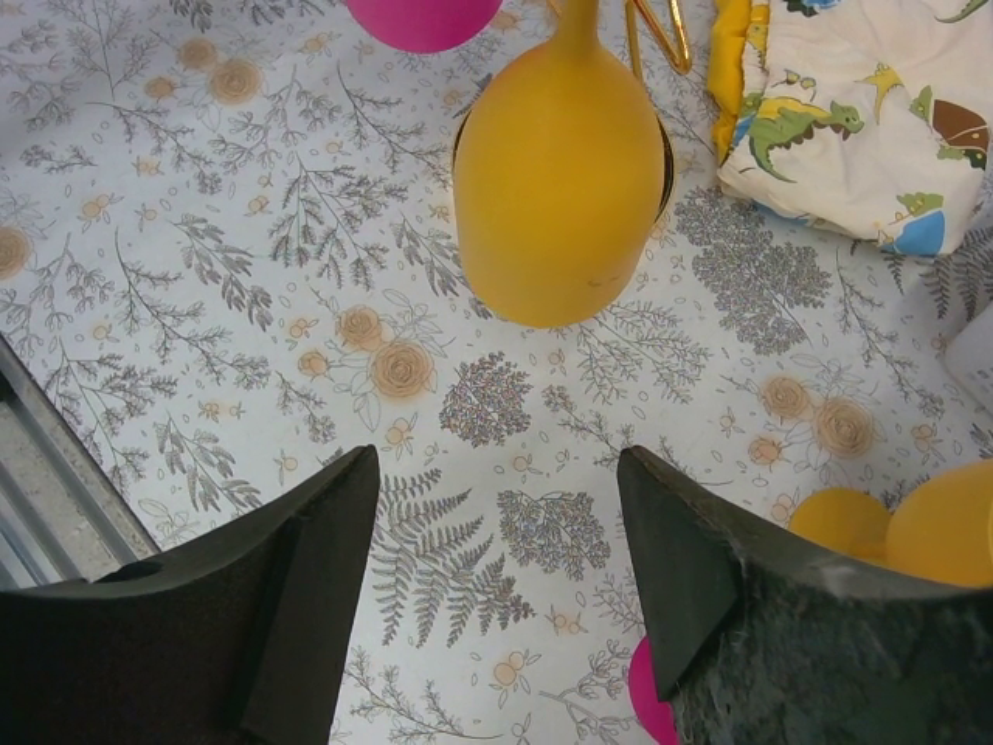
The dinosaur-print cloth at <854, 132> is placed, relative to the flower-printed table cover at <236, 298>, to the right in this shot.
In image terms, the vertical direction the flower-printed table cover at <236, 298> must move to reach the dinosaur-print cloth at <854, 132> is up.
